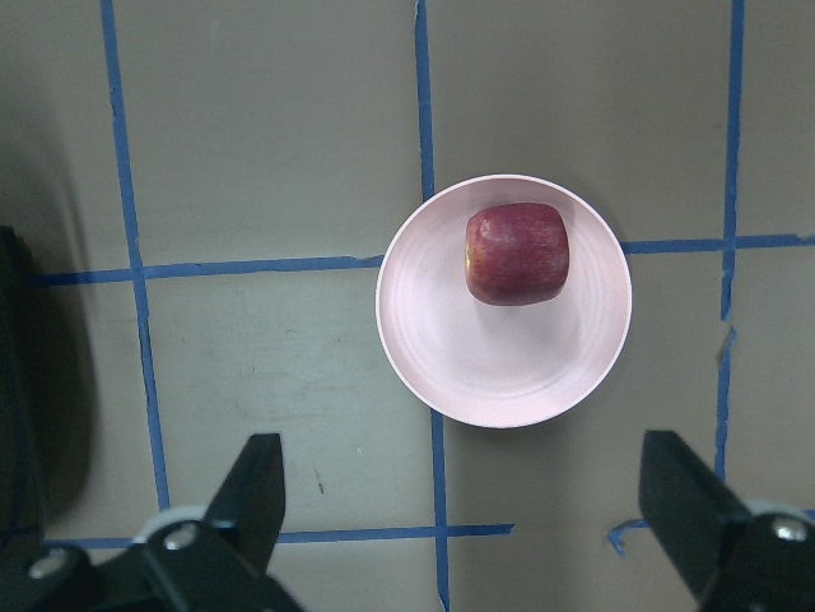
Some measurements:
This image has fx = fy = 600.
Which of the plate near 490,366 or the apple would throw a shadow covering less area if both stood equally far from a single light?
The apple
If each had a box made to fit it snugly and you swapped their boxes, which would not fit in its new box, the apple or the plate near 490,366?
The plate
